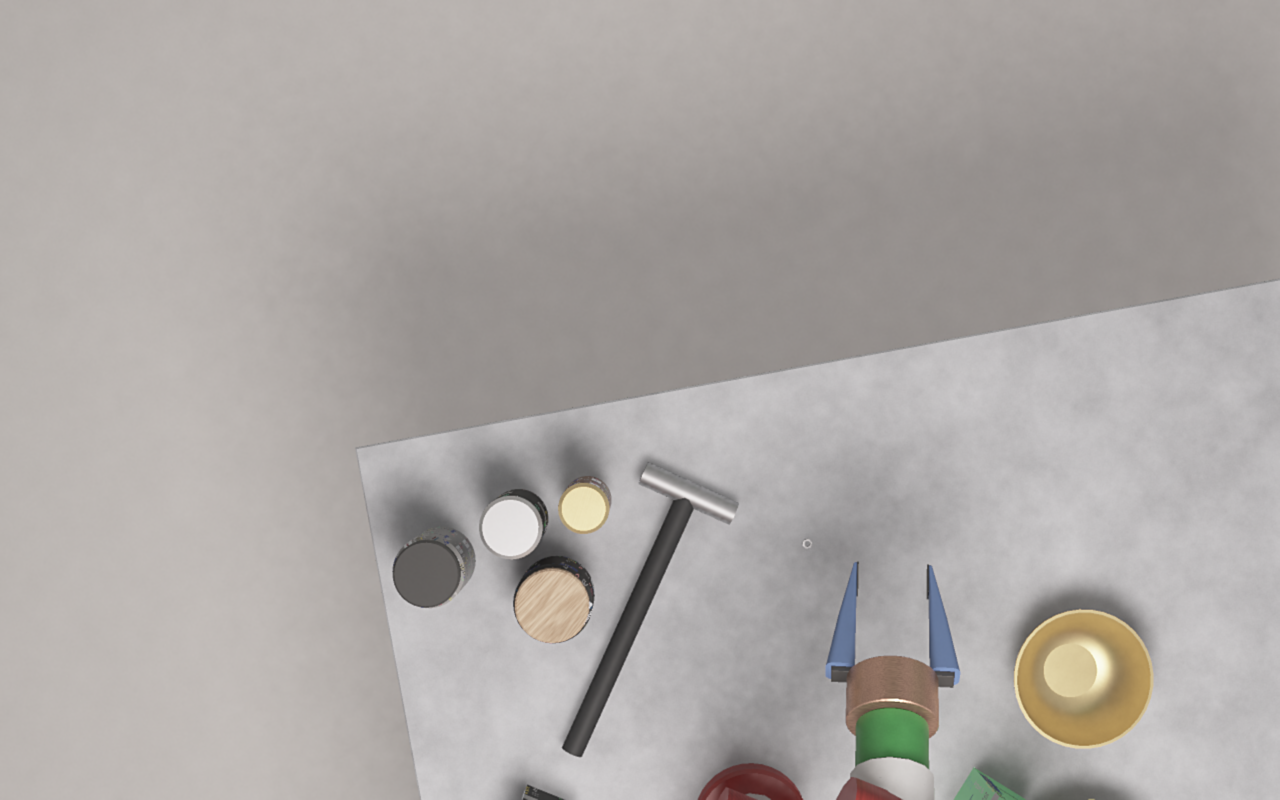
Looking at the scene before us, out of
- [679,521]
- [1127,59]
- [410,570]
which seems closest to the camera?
[410,570]

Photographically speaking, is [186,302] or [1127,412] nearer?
[1127,412]

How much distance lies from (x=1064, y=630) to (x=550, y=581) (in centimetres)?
57.5

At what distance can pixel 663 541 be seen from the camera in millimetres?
1793

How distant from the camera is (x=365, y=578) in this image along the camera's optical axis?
8.976 ft

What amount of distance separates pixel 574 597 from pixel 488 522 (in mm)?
120

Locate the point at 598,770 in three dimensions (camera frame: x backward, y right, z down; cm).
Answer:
(-182.1, -4.6, 41.2)

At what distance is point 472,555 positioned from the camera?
5.861ft

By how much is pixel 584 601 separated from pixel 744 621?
0.21m

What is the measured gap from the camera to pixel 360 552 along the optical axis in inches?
107.70

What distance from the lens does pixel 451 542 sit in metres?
1.71

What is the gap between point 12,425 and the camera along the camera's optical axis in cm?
273.4

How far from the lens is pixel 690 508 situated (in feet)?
5.89

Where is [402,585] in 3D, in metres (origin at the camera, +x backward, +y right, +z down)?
(-1.679, -0.244, 0.190)

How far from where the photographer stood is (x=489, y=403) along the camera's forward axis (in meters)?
2.73

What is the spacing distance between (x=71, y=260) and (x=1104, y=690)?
5.953 feet

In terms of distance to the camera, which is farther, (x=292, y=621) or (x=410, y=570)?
(x=292, y=621)

